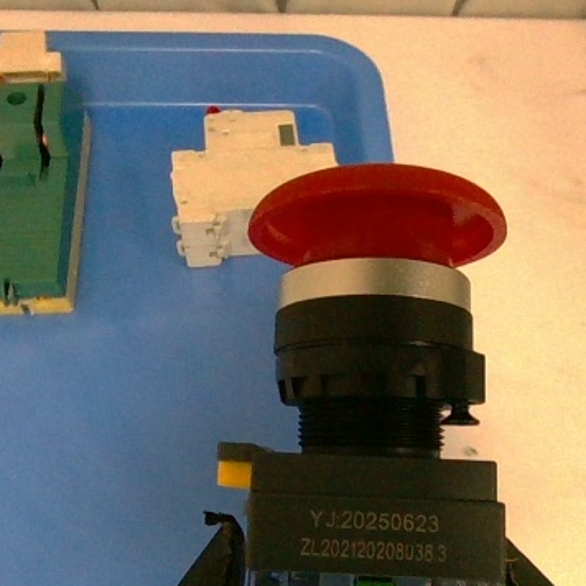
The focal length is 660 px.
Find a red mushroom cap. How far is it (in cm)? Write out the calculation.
Pixel: (379, 216)
Endpoints: (252, 215), (504, 215)
Apparent span = 504 - 252 = 252 px
Physical span ≈ 3.3 cm
Distance = focal length * physical span / apparent span = 660 * 3.3 / 252 = 8.6 cm
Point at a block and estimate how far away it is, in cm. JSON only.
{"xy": [22, 201], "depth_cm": 29.5}
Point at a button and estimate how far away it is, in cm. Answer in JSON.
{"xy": [376, 399], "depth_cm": 8.2}
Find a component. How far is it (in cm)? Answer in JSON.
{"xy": [246, 190], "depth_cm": 29.6}
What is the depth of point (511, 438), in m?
0.30
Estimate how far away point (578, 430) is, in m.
0.30
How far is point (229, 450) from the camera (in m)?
0.09
